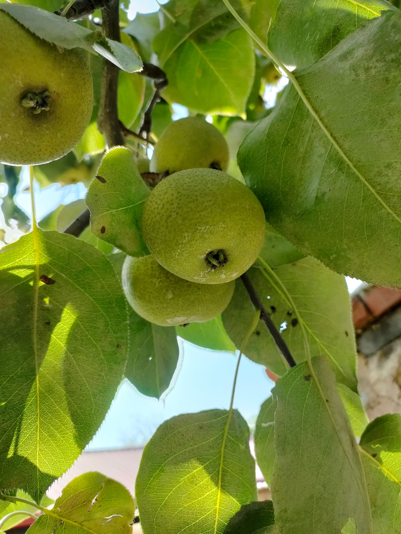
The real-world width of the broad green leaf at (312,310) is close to 0.066 metres.
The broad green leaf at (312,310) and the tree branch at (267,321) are 0.038 metres apart.
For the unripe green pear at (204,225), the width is 0.052 metres.
